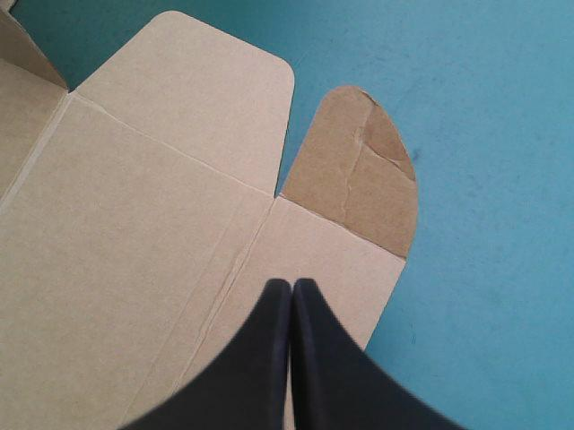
Do you think point x=99, y=51 or point x=388, y=368 is closer to the camera? Answer: point x=388, y=368
In this photo, does point x=385, y=215 lie less than 0.7 metres from the point the shot was taken from? Return a boolean. Answer: true
If I drew a straight line from point x=385, y=215 to point x=359, y=138, how long would it be in meters? No need to be exact. Just the number. Answer: 0.06
I'd like the distance from the camera to point x=21, y=283. (in meters) No need to be exact. Just the number. Answer: 0.32
I want to know how far point x=44, y=148 is from the camera. (in meters) No need to be exact. Just the number. Answer: 0.34
If you stretched a string from point x=388, y=368 straight to point x=99, y=51, how long would it be in meters? No need to be exact. Just the number. Answer: 0.32
What's the camera's distance to point x=364, y=210 in meters? No need to be exact. Just the number. Answer: 0.30
How far away from the viewer does point x=359, y=138 sit in meters? No need to be exact. Just the number. Answer: 0.32
